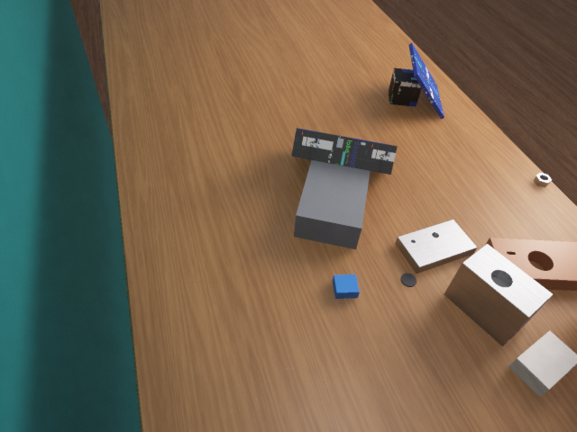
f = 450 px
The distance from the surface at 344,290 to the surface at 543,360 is 21.6 cm.
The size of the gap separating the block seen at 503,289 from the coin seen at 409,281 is 3.4 cm.
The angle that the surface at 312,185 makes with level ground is 0 degrees.
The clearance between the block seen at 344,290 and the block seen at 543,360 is 17.4 cm.
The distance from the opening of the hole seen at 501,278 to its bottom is 1.4 cm.
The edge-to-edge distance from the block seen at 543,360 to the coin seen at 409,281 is 12.9 cm.
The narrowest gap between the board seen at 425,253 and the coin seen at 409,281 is 0.6 cm.
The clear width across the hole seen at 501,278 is 2.3 cm.
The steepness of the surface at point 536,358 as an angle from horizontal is 0 degrees.
